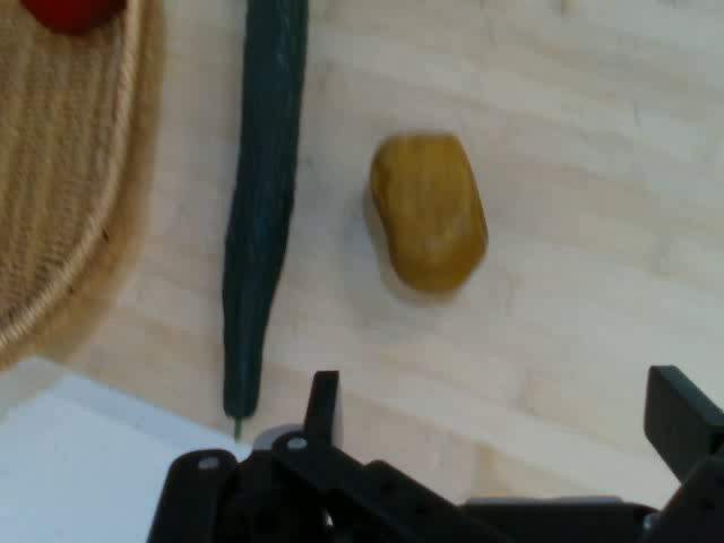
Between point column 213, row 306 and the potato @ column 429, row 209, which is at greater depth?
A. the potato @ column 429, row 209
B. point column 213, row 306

B

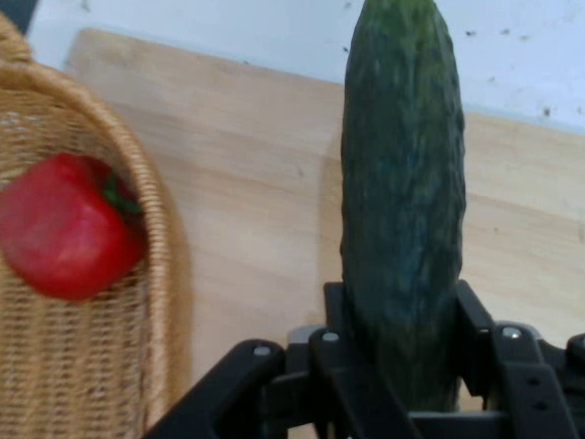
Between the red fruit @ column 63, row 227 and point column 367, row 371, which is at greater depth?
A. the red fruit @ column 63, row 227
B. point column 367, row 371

A

